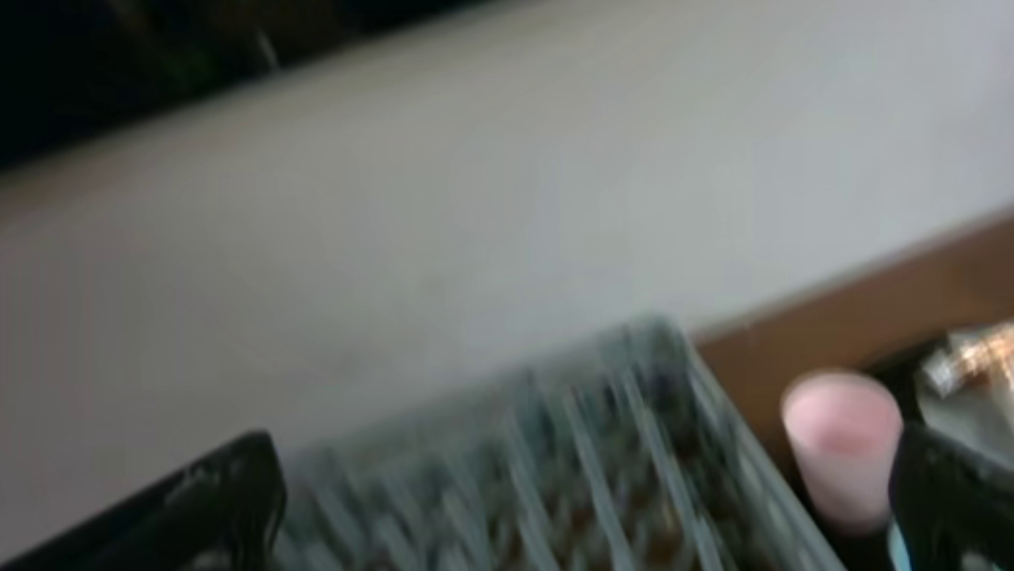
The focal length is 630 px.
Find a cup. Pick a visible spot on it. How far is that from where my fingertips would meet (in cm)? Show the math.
Where the fingertips would meet: at (585, 462), depth ~ 9.5 cm
Cup: at (836, 409), depth ~ 47.1 cm
Forward = object depth - fingertip depth = 47.1 - 9.5 = 37.6 cm
Right of the fingertips ~ 18.5 cm
Down from the fingertips ~ 9.4 cm
Straight-line distance = sqrt(forward**2 + right**2 + down**2) = sqrt(37.6**2 + 18.5**2 + 9.4**2) = 42.9 cm
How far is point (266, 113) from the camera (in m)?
0.52
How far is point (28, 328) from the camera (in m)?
0.54
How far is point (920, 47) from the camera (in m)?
0.62
